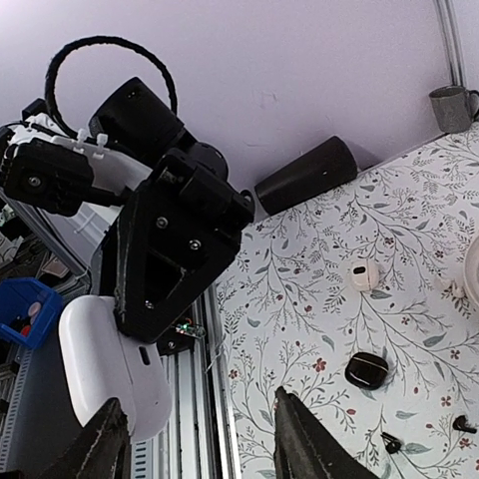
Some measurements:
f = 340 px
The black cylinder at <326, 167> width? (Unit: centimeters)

approx. 8.5 cm

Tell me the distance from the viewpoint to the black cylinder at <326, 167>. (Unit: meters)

approx. 0.627 m

